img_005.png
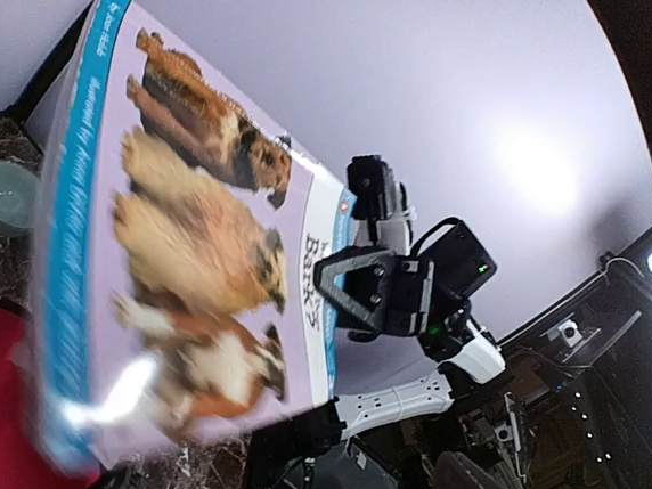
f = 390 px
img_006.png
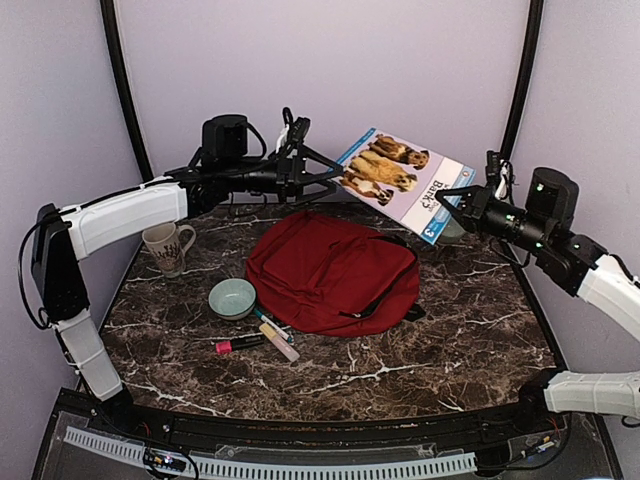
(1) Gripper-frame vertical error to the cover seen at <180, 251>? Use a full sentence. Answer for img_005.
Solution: The vertical component of the cover seen at <180, 251>'s offset from the gripper axis, in the wrist image, is 3.4cm up.
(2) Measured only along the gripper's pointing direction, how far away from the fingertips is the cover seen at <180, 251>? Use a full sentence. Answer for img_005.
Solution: The axial distance from the jaws to the cover seen at <180, 251> is 8.1cm.
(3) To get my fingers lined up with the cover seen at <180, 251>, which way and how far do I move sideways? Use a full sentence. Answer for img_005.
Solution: The lateral move that lines the hand up with the cover seen at <180, 251> is 4.4cm to the left.
